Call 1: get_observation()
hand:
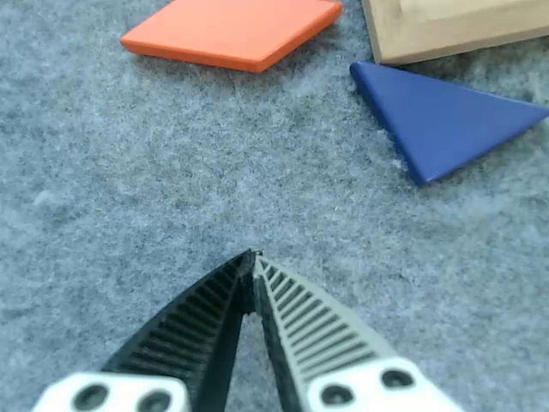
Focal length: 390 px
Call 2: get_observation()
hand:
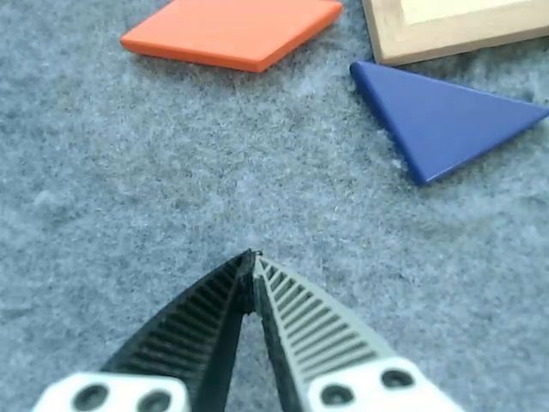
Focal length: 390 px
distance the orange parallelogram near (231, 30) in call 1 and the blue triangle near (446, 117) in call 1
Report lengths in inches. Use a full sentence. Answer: The straight-line distance between the orange parallelogram near (231, 30) in call 1 and the blue triangle near (446, 117) in call 1 is 2.9 in.
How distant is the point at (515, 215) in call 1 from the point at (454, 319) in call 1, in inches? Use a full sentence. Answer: The point at (454, 319) in call 1 and the point at (515, 215) in call 1 sit about 1.5 in from each other.
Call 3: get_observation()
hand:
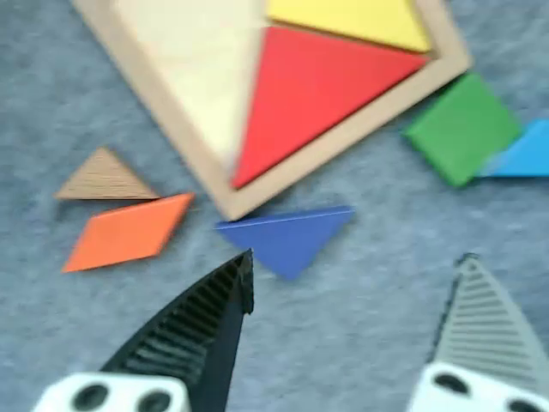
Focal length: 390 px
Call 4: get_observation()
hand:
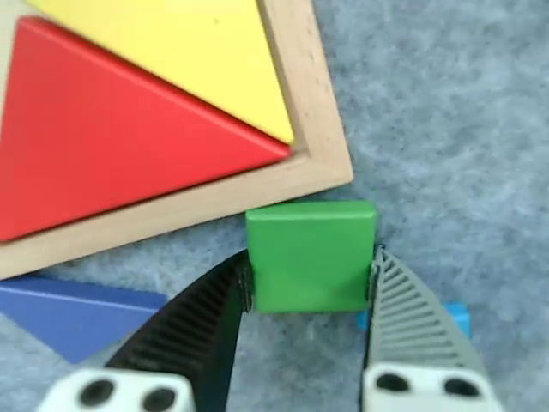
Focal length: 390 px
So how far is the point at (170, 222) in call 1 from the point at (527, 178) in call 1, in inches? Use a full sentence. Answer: The estimated distance from the point at (527, 178) in call 1 to the point at (170, 222) in call 1 is 4.7 in.
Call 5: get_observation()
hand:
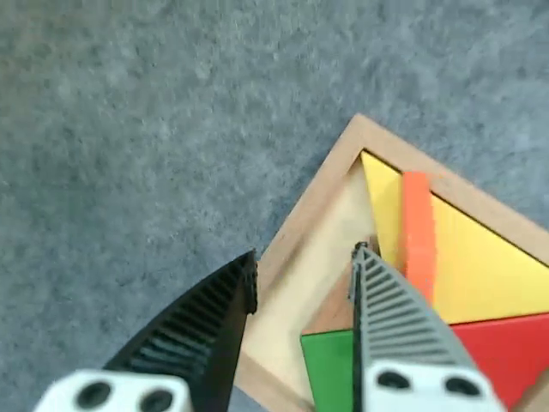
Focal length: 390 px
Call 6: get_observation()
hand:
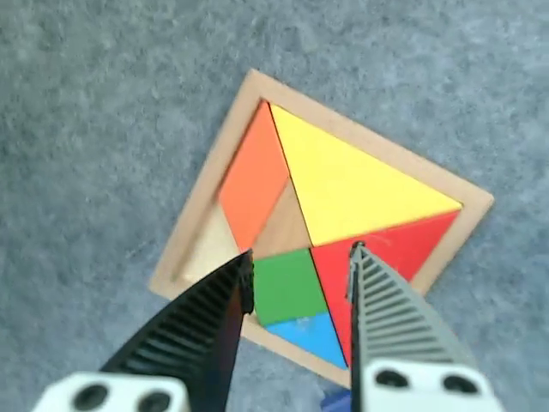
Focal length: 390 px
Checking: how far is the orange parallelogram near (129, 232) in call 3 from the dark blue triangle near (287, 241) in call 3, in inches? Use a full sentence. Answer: The orange parallelogram near (129, 232) in call 3 and the dark blue triangle near (287, 241) in call 3 are 3.0 in apart.
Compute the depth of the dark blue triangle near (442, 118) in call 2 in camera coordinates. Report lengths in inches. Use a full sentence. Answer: In camera coordinates, the dark blue triangle near (442, 118) in call 2 has a depth of 4.7 in.
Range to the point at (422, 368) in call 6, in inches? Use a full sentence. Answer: The point at (422, 368) in call 6 has a depth from the camera of 3.0 in.
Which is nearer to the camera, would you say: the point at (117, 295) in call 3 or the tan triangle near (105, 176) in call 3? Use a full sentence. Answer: The point at (117, 295) in call 3 and the tan triangle near (105, 176) in call 3 differ in depth, and the closer of them is the tan triangle near (105, 176) in call 3.
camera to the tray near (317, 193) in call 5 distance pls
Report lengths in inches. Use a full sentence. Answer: Seen from the camera, the tray near (317, 193) in call 5 lies at a depth of 6.0 in.
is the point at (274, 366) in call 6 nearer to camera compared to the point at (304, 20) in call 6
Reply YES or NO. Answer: NO.
